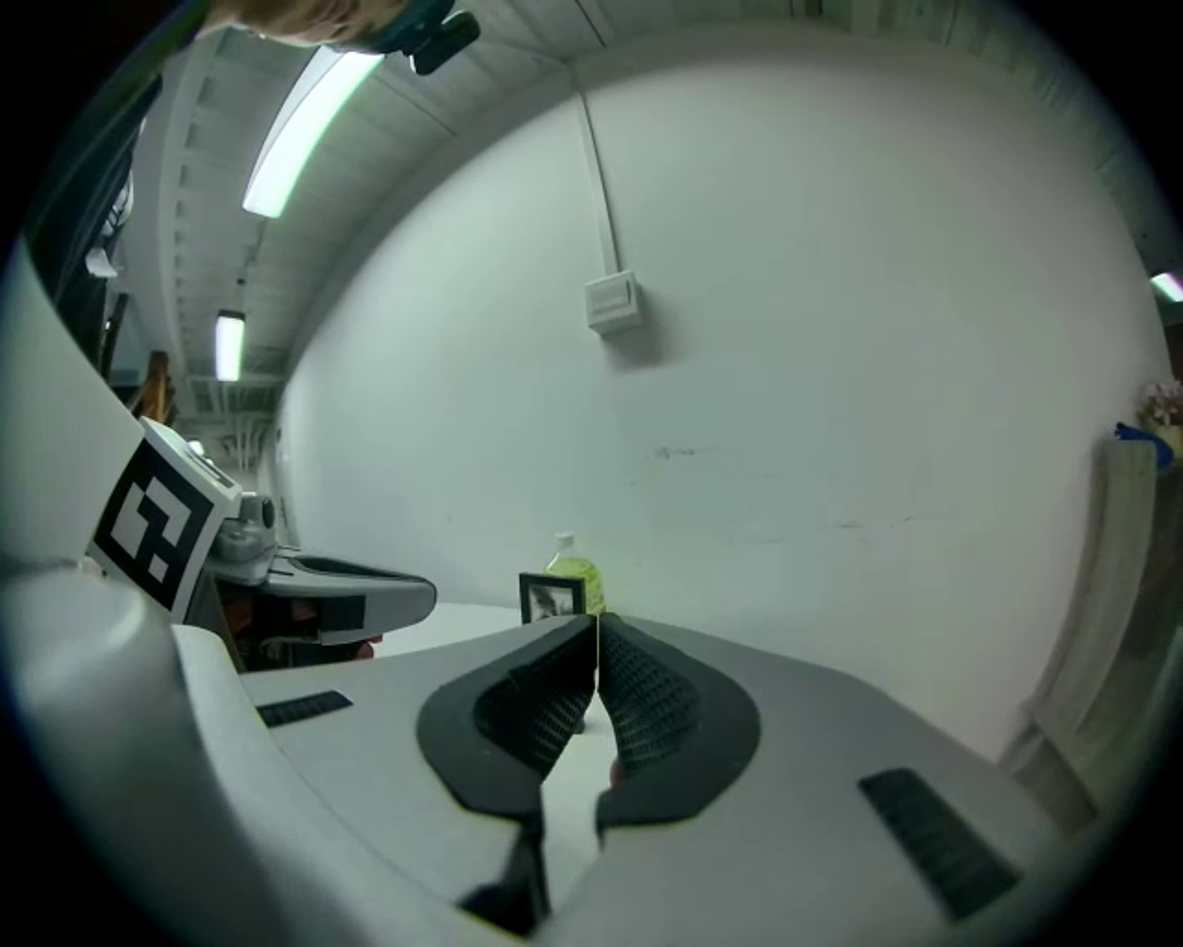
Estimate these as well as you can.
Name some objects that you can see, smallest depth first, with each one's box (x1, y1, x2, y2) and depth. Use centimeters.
1. white wall switch: [586, 272, 641, 335]; 41.8 cm
2. black picture frame: [519, 573, 586, 625]; 42.1 cm
3. yellow-green liquid bottle: [545, 533, 604, 614]; 43.8 cm

